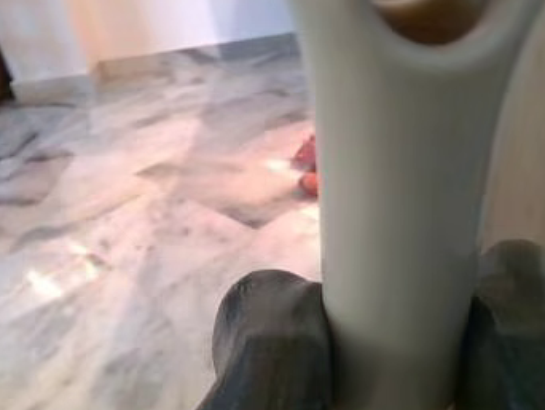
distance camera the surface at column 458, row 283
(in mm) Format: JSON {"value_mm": 77}
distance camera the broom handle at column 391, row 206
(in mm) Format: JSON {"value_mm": 70}
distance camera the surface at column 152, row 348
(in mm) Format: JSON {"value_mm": 1277}
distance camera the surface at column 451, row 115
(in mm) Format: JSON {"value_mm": 64}
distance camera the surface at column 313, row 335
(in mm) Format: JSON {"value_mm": 78}
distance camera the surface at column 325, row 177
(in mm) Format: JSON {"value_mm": 74}
